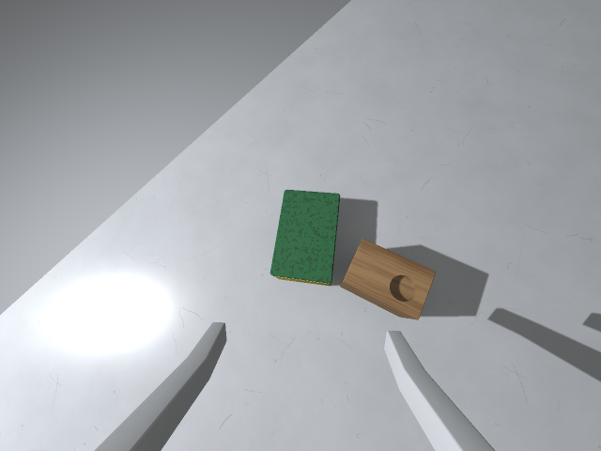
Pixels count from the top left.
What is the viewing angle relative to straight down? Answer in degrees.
19
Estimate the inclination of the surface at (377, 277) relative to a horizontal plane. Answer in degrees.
0
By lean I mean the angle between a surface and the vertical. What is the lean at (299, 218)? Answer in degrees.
90
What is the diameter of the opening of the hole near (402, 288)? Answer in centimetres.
2.1
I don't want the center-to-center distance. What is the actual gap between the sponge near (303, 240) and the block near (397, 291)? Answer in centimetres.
0.9
